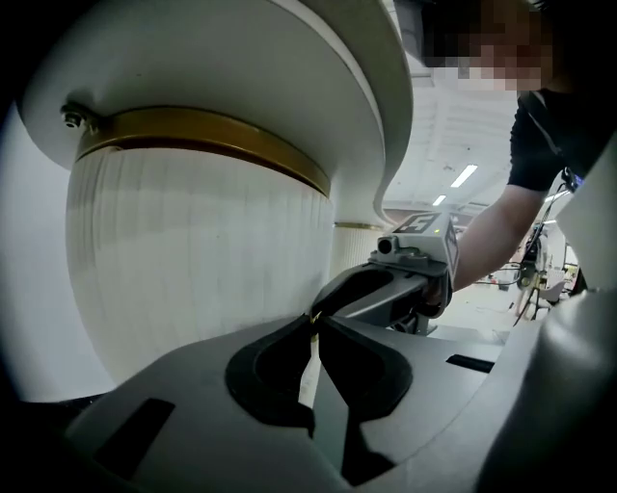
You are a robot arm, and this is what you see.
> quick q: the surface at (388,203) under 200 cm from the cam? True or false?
False
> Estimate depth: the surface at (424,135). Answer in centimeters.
Somewhere near 170.7 cm.
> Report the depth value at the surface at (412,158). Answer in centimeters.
The surface at (412,158) sits about 247.2 cm away.
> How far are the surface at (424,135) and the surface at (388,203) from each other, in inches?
Best guess: 161.0 in.
